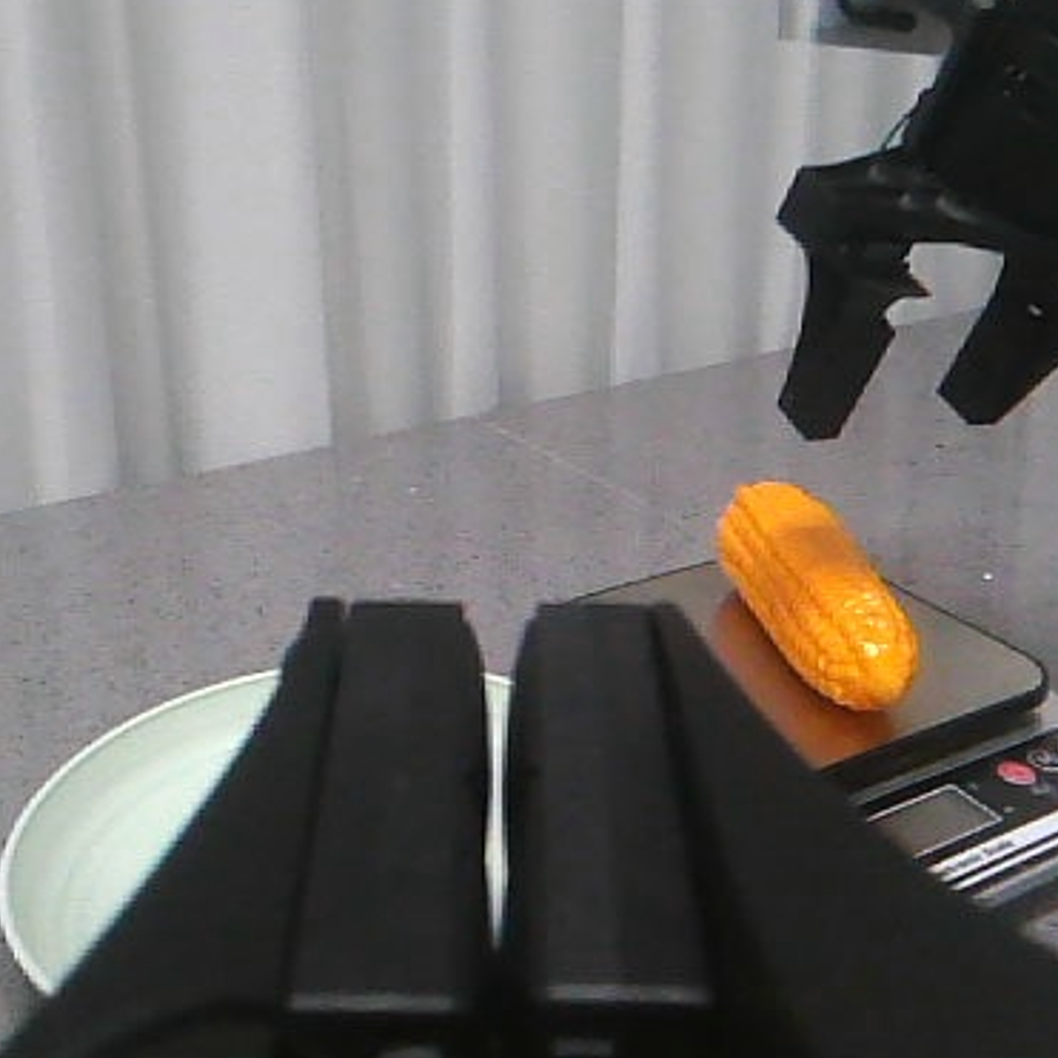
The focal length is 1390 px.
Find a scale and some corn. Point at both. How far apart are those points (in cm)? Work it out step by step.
Scale: at (988, 774), depth ≈ 46.3 cm
Corn: at (802, 574), depth ≈ 49.3 cm
Difference in the image plane ≈ 8.2 cm
Depth difference = 49.3 − 46.3 = 3.0 cm
Distance = √(difference in the image plane² + depth difference²) = √(8.2² + 3.0²) = 8.7 cm
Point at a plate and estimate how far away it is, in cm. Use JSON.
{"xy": [92, 831], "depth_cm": 46.1}
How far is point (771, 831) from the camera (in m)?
0.080
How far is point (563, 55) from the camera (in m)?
0.906
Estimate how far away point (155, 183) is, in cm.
80.3
